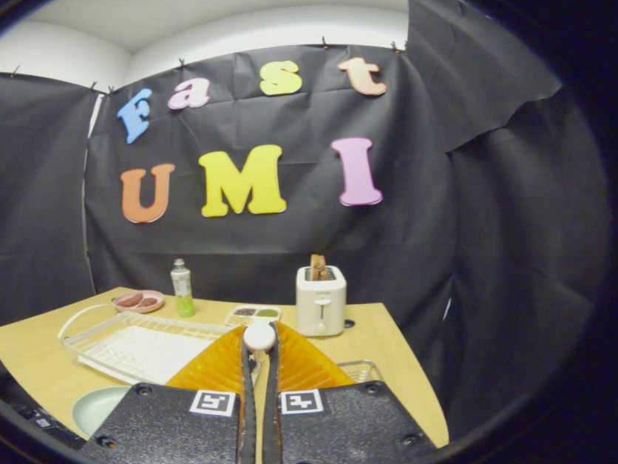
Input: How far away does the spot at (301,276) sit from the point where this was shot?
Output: 632 mm
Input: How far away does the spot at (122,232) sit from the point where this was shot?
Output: 882 mm
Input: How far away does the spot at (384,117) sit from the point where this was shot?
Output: 882 mm
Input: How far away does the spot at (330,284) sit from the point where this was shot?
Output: 571 mm
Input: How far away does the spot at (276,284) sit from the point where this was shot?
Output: 907 mm
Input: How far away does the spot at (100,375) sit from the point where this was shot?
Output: 223 mm
